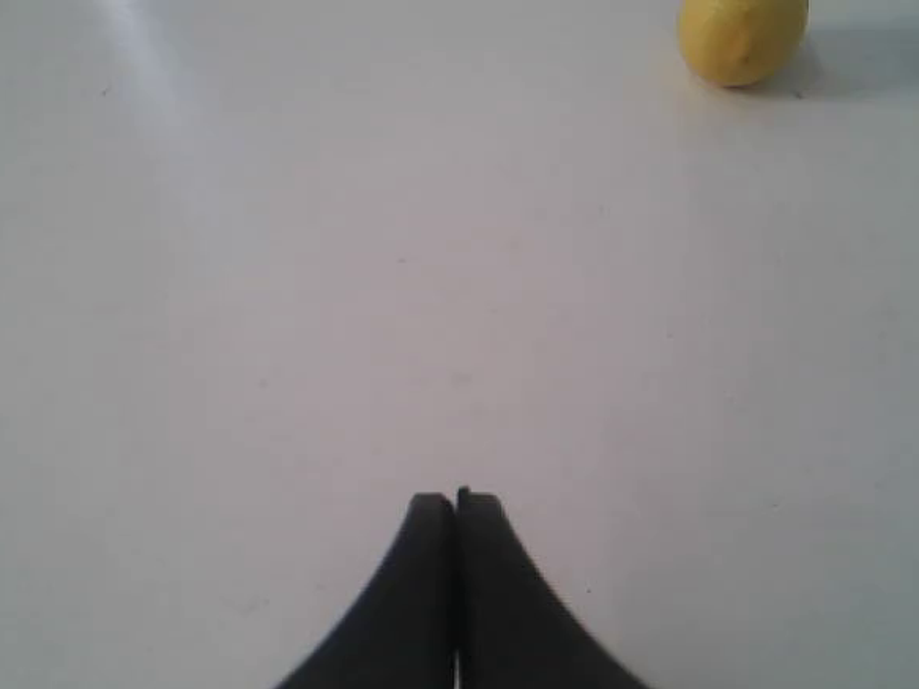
Please say if the lemon at [735, 40] is on the left or right of the tool. Answer in JSON.
Answer:
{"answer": "right"}
Would the gripper still be short of the lemon at [735, 40] after advancing 500 millimeters in the direction it points? Answer in JSON.
Answer:
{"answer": false}
